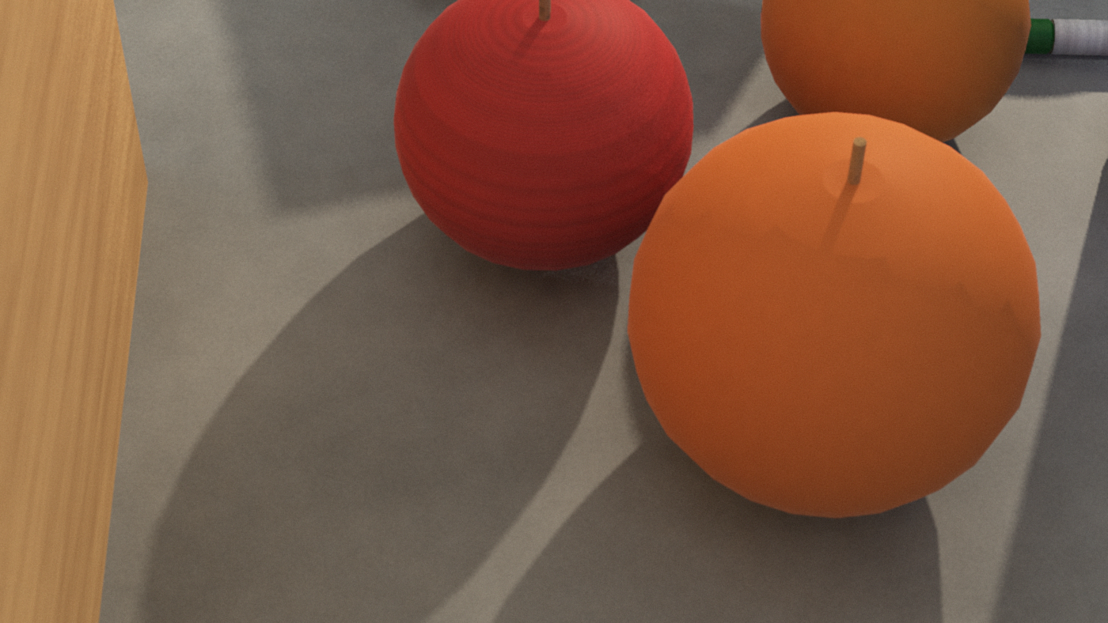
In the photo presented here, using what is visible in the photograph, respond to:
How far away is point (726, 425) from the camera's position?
1.313 ft

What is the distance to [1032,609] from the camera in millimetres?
425

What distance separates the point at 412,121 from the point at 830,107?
0.100 m

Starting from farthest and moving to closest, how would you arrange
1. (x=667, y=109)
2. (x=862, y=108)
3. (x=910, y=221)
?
1. (x=862, y=108)
2. (x=667, y=109)
3. (x=910, y=221)

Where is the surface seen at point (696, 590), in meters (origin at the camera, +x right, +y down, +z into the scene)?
(0.029, 0.057, 0.427)

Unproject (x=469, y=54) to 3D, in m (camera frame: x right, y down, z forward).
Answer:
(-0.018, -0.055, 0.448)

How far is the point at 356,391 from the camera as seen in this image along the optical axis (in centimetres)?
46.1

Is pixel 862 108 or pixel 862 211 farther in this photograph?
pixel 862 108

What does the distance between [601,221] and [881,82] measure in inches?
2.98

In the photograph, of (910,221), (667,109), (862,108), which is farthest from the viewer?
(862,108)

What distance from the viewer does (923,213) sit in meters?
0.395

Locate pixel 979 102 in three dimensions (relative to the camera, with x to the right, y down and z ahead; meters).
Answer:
(0.098, -0.048, 0.485)

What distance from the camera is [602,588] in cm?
42.7

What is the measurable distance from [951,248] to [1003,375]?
0.090 ft

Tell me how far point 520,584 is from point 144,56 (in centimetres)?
18.8

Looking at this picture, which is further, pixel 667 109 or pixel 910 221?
pixel 667 109

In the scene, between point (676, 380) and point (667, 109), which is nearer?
point (676, 380)

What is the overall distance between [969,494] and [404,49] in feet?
0.619

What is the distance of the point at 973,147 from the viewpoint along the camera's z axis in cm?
51.4

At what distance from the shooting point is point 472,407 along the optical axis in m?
0.458

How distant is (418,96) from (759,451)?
0.374 ft

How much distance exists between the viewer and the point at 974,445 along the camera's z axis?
40.6 cm

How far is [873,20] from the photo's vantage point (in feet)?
1.547
